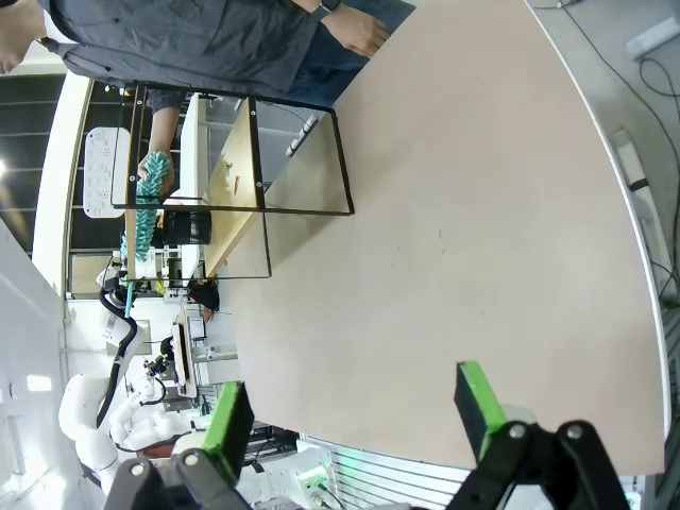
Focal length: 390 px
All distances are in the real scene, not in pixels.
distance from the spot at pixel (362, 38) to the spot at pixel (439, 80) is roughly 0.201 m
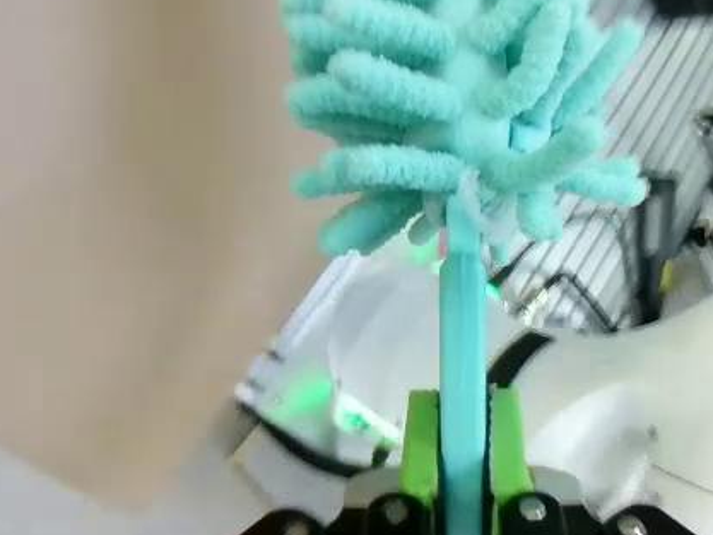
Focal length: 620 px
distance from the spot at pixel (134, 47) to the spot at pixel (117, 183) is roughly 0.072 m
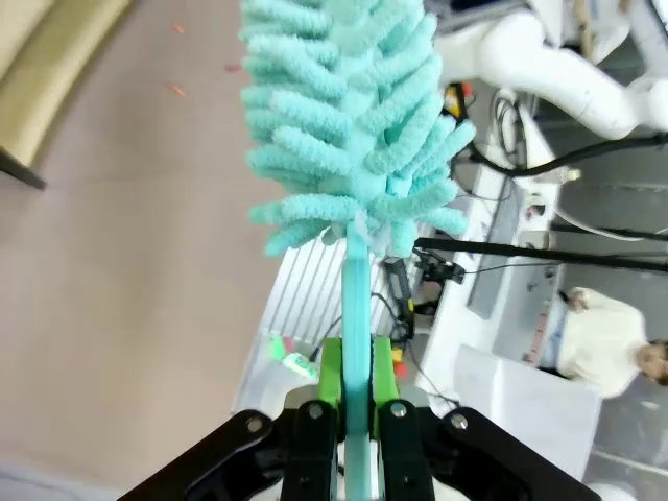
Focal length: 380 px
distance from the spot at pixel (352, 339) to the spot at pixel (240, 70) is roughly 0.578 m
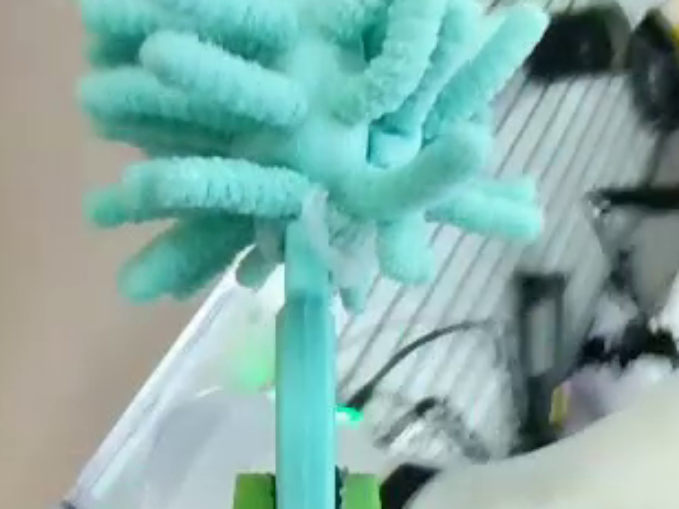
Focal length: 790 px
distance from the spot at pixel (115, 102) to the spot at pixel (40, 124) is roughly 0.232 m
